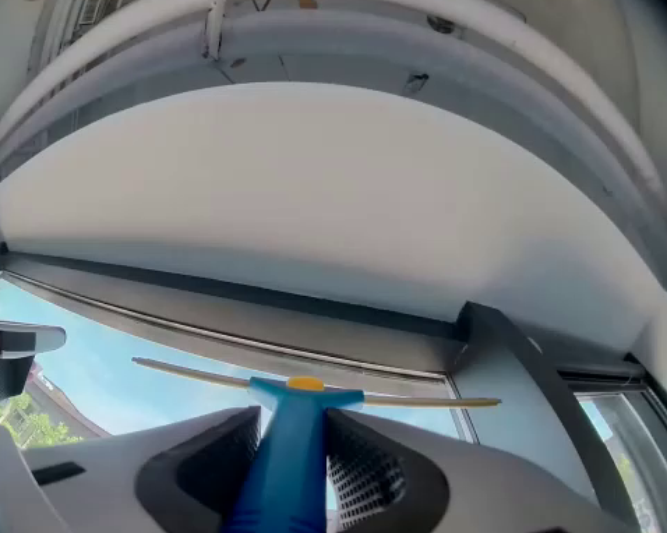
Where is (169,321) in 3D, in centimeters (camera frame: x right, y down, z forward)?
(-28.1, 8.6, 28.5)

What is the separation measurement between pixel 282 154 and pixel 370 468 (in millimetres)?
311

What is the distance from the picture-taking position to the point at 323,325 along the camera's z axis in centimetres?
29.1

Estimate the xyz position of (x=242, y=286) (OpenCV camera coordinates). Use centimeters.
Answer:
(-14.8, 3.0, 31.9)

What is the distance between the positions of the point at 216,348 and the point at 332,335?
7.78 inches

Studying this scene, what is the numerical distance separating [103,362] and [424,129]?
0.751 meters

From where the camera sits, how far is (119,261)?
1.003 ft

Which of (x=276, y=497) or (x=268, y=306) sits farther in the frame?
(x=268, y=306)

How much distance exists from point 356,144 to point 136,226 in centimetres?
38.4

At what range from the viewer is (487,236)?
293mm

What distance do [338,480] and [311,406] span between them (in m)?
0.042

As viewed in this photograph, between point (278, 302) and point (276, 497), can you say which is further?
point (278, 302)

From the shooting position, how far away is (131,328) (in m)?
0.291

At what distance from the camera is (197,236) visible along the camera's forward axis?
294mm

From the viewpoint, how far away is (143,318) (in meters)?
0.283

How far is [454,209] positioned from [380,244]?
0.377 ft

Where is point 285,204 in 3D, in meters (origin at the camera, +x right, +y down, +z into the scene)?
(-0.064, -0.086, 0.282)

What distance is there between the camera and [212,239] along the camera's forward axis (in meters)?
0.297

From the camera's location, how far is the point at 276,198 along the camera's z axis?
0.915 ft

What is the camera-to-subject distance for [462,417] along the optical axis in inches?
9.85
